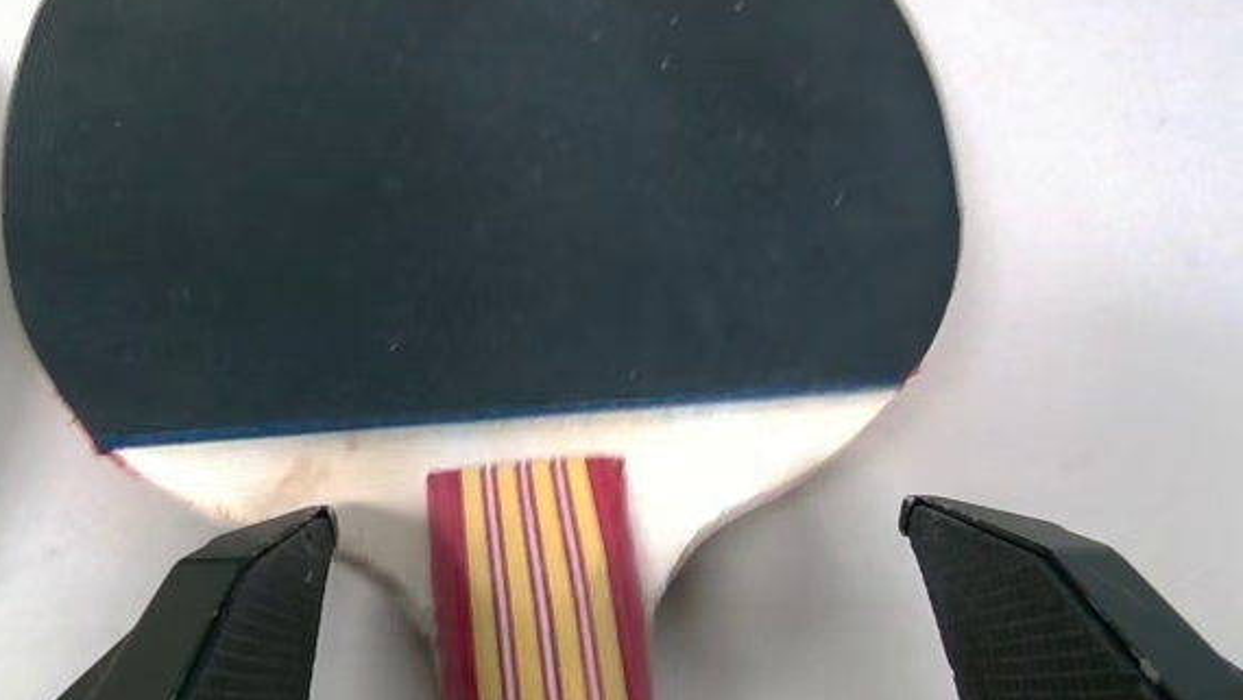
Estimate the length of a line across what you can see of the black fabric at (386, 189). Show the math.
Physical span ≈ 15.8 cm
Edges: (7, 189), (954, 189)
Span in pixels = 954 - 7 = 947 px
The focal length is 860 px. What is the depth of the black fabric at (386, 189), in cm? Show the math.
Distance from the camera = focal length × physical span / span in pixels = 860 × 15.8 / 947 = 14.3 cm
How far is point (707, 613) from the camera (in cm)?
13.2
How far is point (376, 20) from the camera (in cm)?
14.5
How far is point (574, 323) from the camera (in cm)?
13.2
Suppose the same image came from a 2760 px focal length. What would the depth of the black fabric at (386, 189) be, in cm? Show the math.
Distance from the camera = focal length × physical span / span in pixels = 2760 × 15.8 / 947 = 46.0 cm
